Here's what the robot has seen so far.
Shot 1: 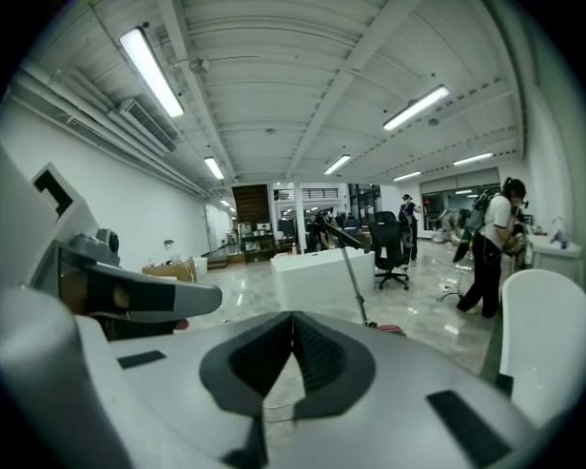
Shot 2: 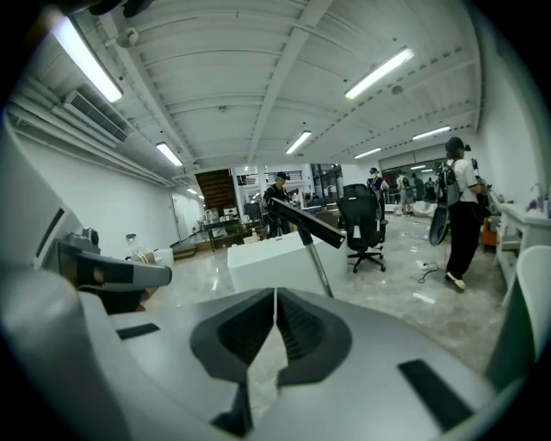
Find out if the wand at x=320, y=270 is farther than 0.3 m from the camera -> Yes.
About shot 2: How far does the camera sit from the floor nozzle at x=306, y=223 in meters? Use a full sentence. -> The depth of the floor nozzle at x=306, y=223 is 0.39 m.
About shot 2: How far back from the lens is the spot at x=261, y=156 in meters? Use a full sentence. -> From the lens, the spot at x=261, y=156 is about 4.18 m away.
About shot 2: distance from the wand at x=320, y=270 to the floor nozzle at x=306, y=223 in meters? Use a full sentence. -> The distance from the wand at x=320, y=270 to the floor nozzle at x=306, y=223 is 0.18 m.
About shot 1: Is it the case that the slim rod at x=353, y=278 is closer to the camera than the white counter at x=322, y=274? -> Yes.
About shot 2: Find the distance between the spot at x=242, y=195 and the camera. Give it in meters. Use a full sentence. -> Seen from the camera, the spot at x=242, y=195 lies at a depth of 4.72 m.
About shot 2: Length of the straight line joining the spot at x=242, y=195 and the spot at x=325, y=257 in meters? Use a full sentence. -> distance from the spot at x=242, y=195 to the spot at x=325, y=257 is roughly 4.03 m
